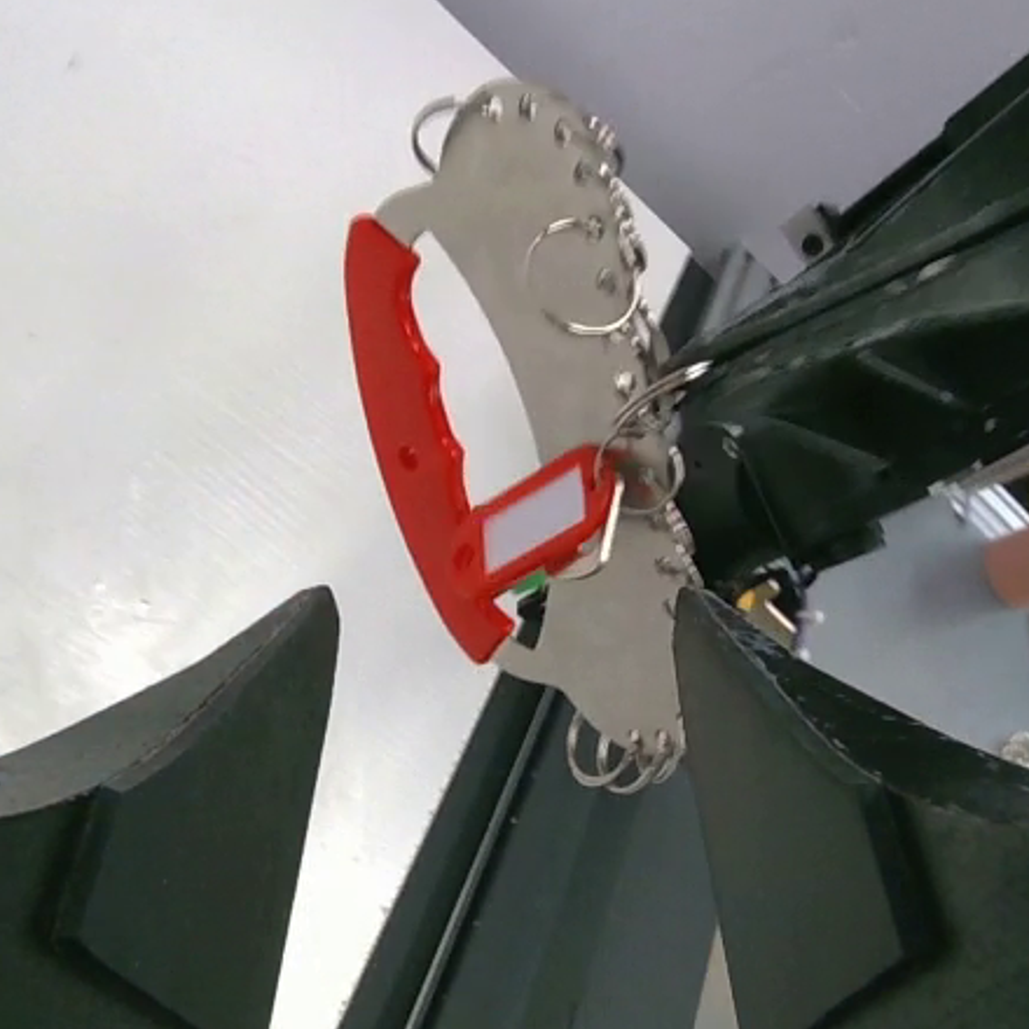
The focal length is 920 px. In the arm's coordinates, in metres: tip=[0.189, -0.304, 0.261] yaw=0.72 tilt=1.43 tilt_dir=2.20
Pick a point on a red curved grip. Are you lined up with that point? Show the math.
Red curved grip: pixel (417, 450)
Going straight down, the gripper lands at: (120, 830)
Offset right in the picture: about 0.001 m
Offset up in the picture: about 0.050 m
Picture right, in the arm's axes = (cos(yaw), sin(yaw)) = (cos(0.72), sin(0.72)) = (0.752, 0.659)
Picture up, in the arm's axes = (-sin(yaw), cos(yaw)) = (-0.659, 0.752)
Move = offset right * picture right + offset up * picture up = 0.001 * (0.752, 0.659) + 0.050 * (-0.659, 0.752) = (-0.032, 0.038) m
Goal = tip + move = (0.189, -0.304) + (-0.032, 0.038) = (0.157, -0.266) m
Length of the move = sqrt((-0.032)^2 + 0.038^2) = 0.050 m
Lined up (within 0.02 m)? 0.050 >= 0.02, so no
